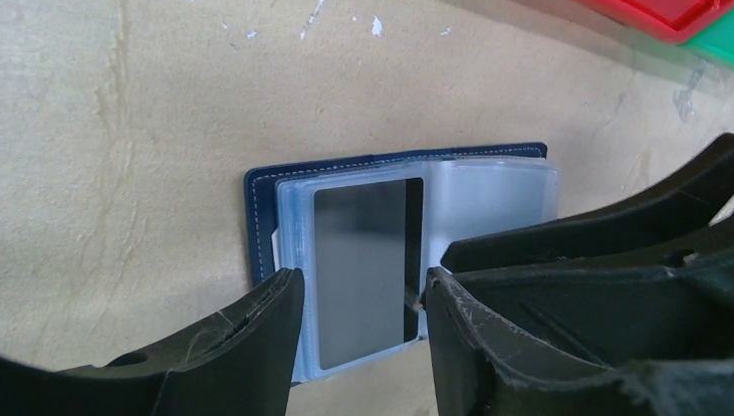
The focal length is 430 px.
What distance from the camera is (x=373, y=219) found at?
0.625 ft

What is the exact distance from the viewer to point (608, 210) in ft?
0.540

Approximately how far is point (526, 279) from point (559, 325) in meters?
0.018

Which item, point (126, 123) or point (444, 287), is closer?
point (444, 287)

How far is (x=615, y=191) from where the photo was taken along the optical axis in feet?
0.971

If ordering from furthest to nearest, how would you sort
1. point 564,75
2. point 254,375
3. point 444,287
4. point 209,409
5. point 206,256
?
point 564,75 > point 206,256 > point 444,287 > point 254,375 > point 209,409

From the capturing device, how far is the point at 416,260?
20.8 cm

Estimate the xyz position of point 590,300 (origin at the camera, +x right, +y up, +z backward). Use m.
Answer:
(0.069, -0.028, -0.129)

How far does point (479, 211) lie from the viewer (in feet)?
0.683

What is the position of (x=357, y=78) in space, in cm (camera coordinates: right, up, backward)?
(-0.4, 5.5, -18.3)

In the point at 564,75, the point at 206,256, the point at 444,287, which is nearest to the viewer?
the point at 444,287

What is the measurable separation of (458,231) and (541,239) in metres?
0.047

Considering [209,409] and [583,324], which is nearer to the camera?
[209,409]

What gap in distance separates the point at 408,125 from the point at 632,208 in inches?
3.93

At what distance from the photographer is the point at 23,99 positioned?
0.134 metres

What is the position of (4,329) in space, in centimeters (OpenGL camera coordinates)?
(-11.9, -4.0, -14.6)

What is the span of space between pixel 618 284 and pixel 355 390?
0.488 feet

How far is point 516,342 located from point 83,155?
5.64 inches

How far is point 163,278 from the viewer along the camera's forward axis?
16.6 cm

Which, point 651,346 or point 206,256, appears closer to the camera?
point 651,346

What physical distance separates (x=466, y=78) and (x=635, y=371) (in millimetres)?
196

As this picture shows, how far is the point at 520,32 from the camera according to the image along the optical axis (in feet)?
0.722

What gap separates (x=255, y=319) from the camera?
9.7 cm
